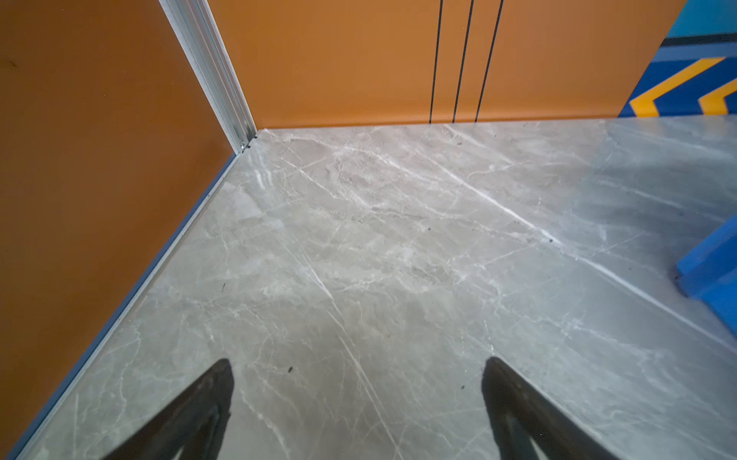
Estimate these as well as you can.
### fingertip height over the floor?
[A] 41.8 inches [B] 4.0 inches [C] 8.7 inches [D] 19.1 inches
[B]

